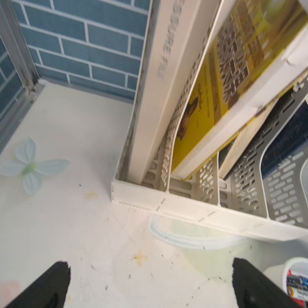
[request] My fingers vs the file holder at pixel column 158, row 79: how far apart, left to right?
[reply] right by 0.006 m
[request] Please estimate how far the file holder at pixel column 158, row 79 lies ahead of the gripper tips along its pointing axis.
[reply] 0.076 m
